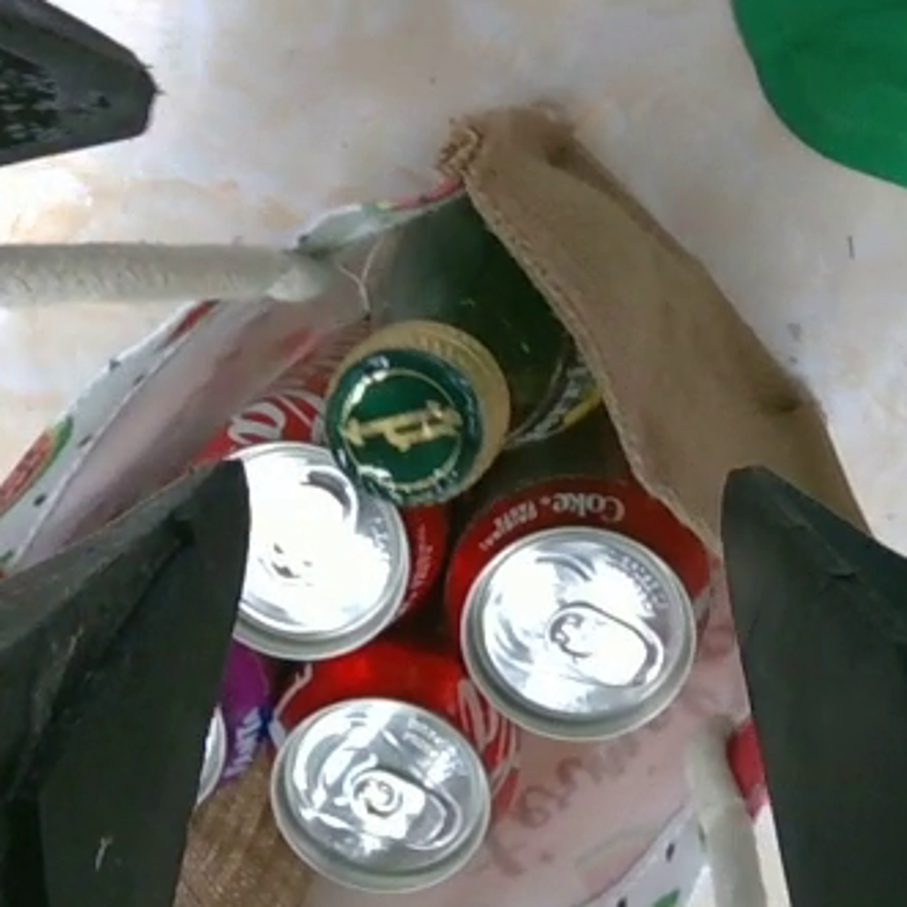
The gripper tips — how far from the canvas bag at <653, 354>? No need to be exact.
The fingertips are 4 inches from the canvas bag at <653, 354>.
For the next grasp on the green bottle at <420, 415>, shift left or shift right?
Hmm, left.
